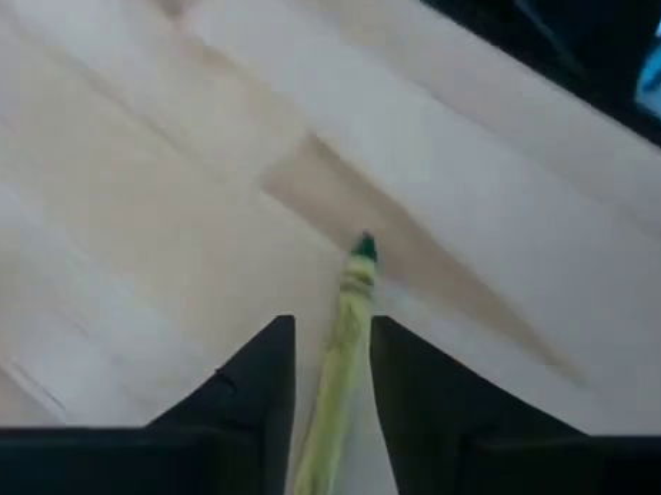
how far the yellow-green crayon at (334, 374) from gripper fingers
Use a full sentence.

The gap from the gripper tips to the yellow-green crayon at (334, 374) is around 0.010 meters.

